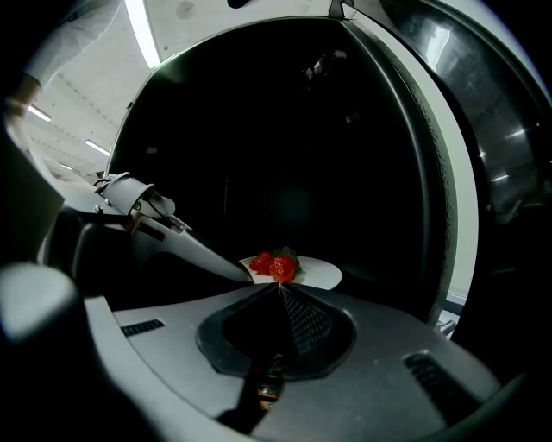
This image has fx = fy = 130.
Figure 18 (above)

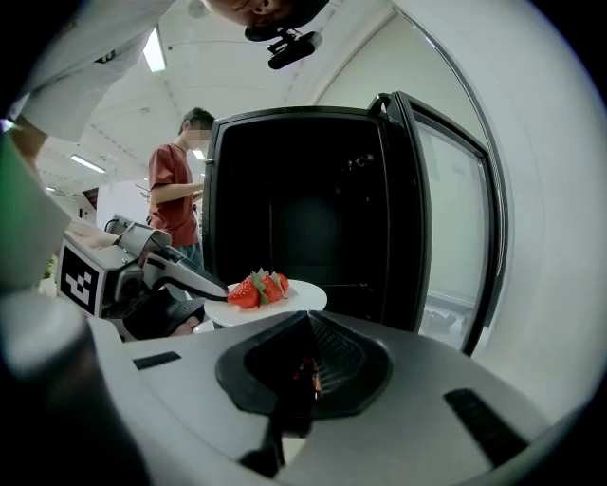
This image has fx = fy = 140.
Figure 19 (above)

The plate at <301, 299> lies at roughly 17.8 centimetres from the camera.
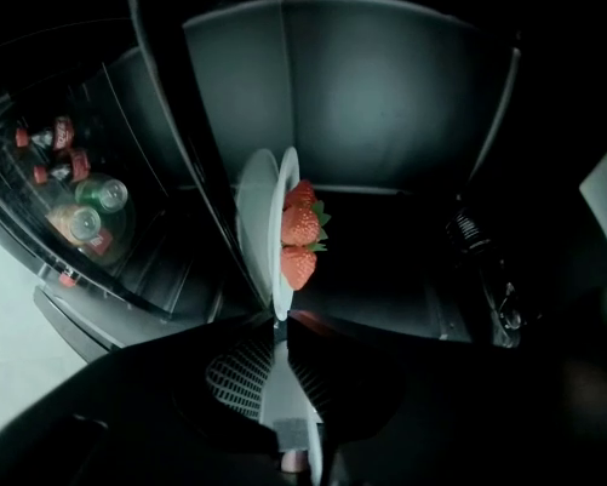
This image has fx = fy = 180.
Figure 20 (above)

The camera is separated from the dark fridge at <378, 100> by 21.3 centimetres.
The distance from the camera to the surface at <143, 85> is 16.3 centimetres.
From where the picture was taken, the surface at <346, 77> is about 19.1 centimetres away.
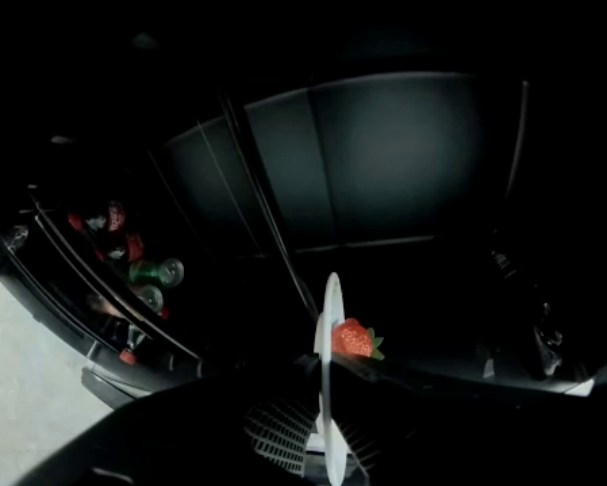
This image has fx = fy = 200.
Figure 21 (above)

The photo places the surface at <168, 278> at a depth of 34.7 centimetres.
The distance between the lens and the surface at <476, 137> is 24.6 centimetres.
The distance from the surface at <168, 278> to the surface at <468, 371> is 48.9 centimetres.
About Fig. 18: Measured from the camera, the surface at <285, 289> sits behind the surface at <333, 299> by 2.6 centimetres.
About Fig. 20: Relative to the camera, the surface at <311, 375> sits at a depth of 8.7 centimetres.
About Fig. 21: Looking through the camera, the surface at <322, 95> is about 26.3 centimetres away.
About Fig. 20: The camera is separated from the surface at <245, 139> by 26.8 centimetres.
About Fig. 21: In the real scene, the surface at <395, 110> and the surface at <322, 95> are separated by 10.9 centimetres, point to point.
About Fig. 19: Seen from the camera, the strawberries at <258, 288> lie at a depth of 16.4 centimetres.
